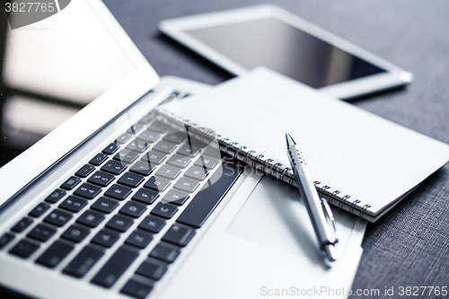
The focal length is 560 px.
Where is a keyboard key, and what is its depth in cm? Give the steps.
Location: (209, 197)
Edge pixels: (185, 224), (235, 165)
Size in the image = √((235 − 185)² + (224 − 165)²) = 77 px
Real size ≈ 5.8 cm
Depth = focal length × real size / size in the image = 560 × 5.8 / 77 = 42.2 cm
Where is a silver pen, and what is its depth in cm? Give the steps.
Location: (313, 202)
Edge pixels: (286, 133), (335, 259)
Size in the image = √((335 − 286)² + (259 − 133)²) = 135 px
Real size ≈ 9.9 cm
Depth = focal length × real size / size in the image = 560 × 9.9 / 135 = 41.1 cm
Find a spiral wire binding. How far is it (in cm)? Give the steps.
Location: (265, 163)
Edge pixels: (157, 111), (365, 212)
Size in the image = √((365 − 157)² + (212 − 111)²) = 231 px
Real size ≈ 19.1 cm
Depth = focal length × real size / size in the image = 560 × 19.1 / 231 = 46.3 cm
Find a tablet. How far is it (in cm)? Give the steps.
Location: (285, 49)
Edge pixels: (162, 21), (409, 82)
Size in the image = √((409 − 162)² + (82 − 21)²) = 254 px
Real size ≈ 29.3 cm
Depth = focal length × real size / size in the image = 560 × 29.3 / 254 = 64.6 cm
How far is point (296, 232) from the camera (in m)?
0.408
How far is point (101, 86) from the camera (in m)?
0.492
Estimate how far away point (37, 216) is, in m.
0.395
